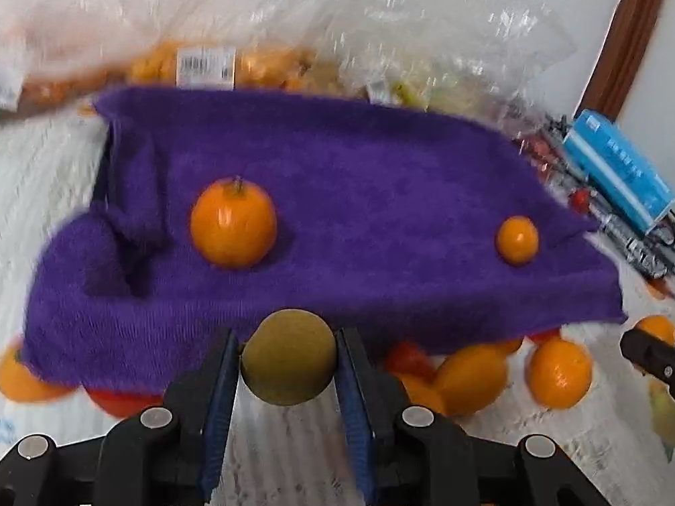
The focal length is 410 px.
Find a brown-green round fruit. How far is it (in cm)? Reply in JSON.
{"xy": [288, 358], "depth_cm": 10.6}
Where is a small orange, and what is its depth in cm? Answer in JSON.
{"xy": [518, 240], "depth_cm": 24.8}
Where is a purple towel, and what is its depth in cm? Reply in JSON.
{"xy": [324, 198], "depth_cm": 27.4}
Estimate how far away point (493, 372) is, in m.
0.165
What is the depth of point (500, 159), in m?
0.333
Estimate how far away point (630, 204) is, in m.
0.342
